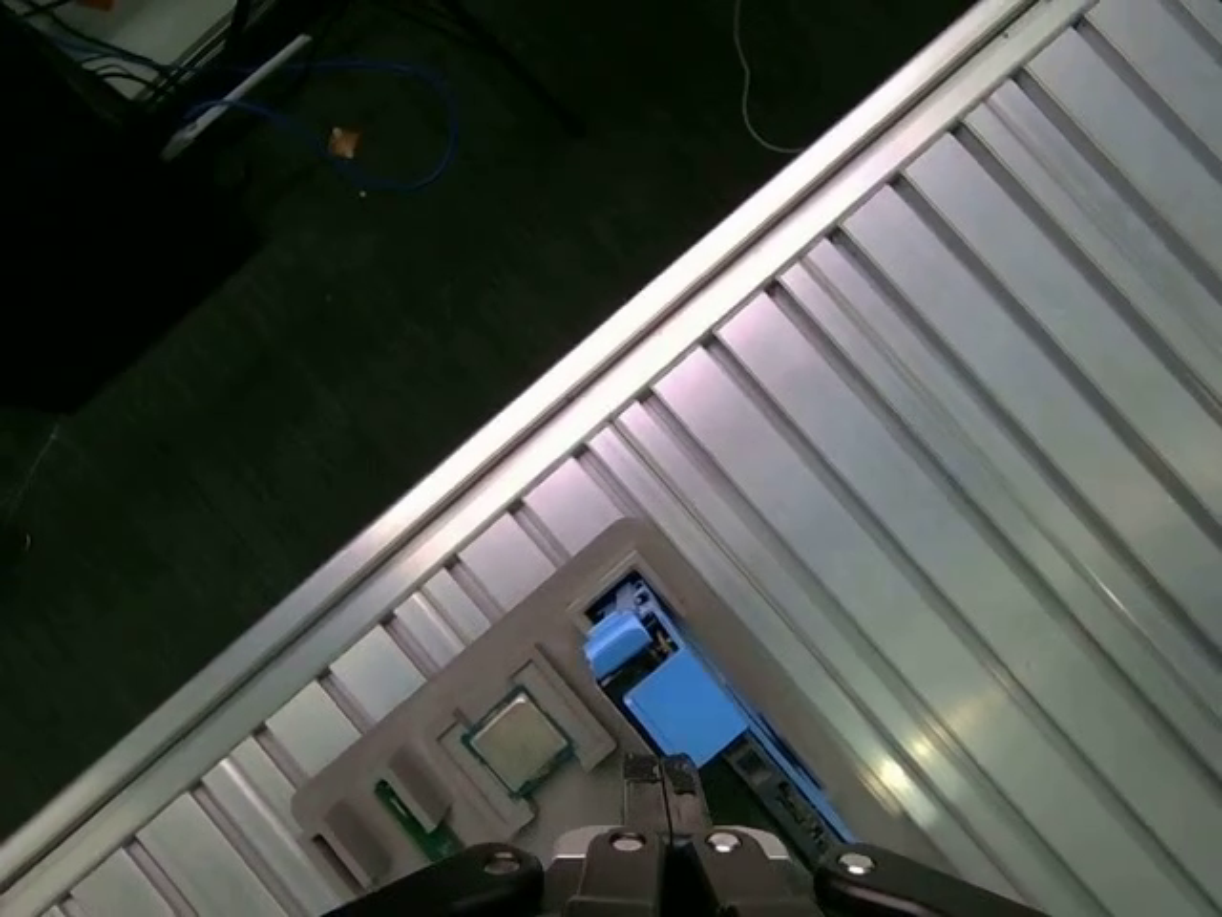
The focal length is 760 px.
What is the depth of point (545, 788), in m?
0.34
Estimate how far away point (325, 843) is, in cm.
32.1
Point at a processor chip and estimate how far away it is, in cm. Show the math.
Location: (516, 740)
Endpoints: (492, 713), (549, 775)
Span in pixels = sqrt((549 - 492)**2 + (775 - 713)**2) = 84 px
Physical span ~ 3.7 cm
Distance from the camera = focal length * physical span / span in pixels = 760 * 3.7 / 84 = 33.5 cm
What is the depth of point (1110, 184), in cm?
35.5
